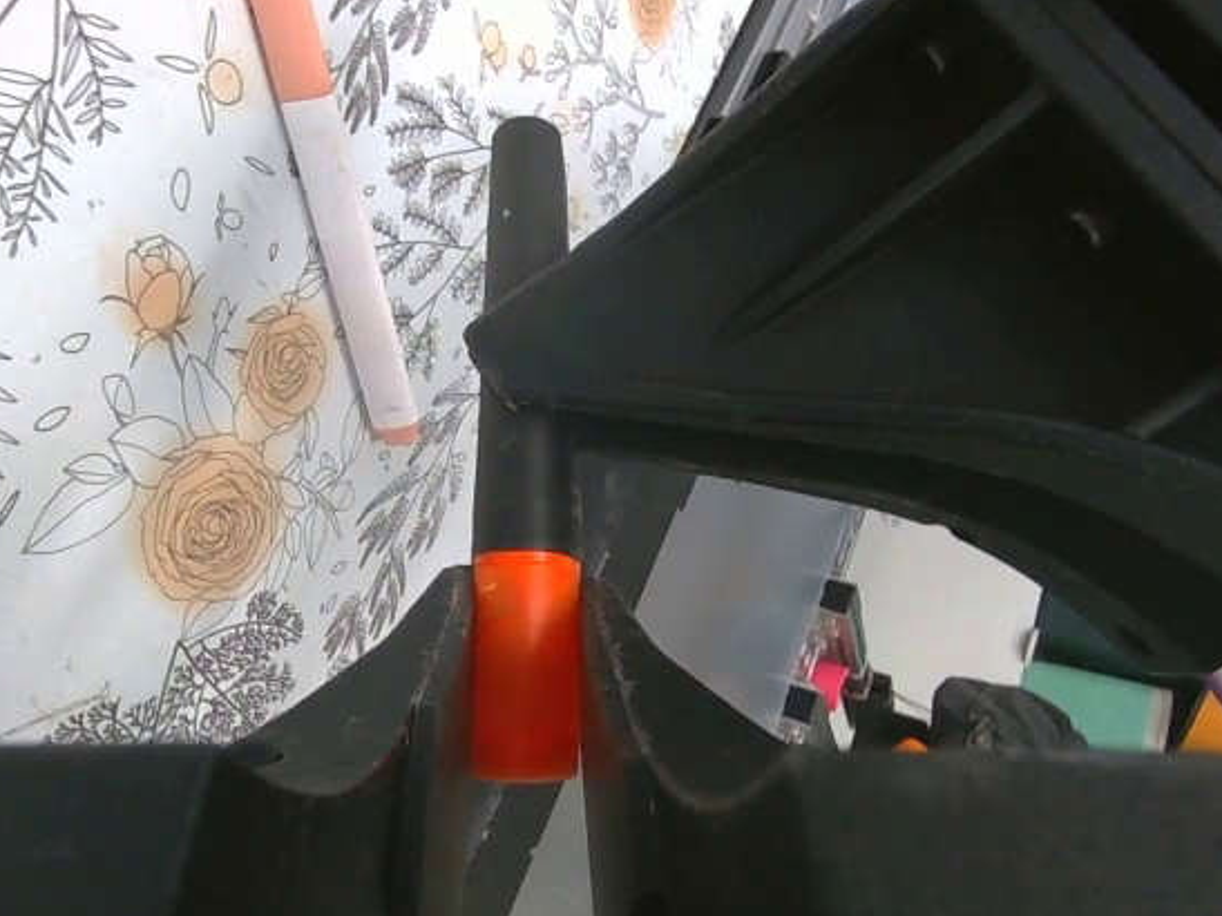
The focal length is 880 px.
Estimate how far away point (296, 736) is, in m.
0.08
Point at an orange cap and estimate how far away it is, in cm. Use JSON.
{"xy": [275, 16], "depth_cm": 18.7}
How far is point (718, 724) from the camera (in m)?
0.08
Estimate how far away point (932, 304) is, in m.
0.11
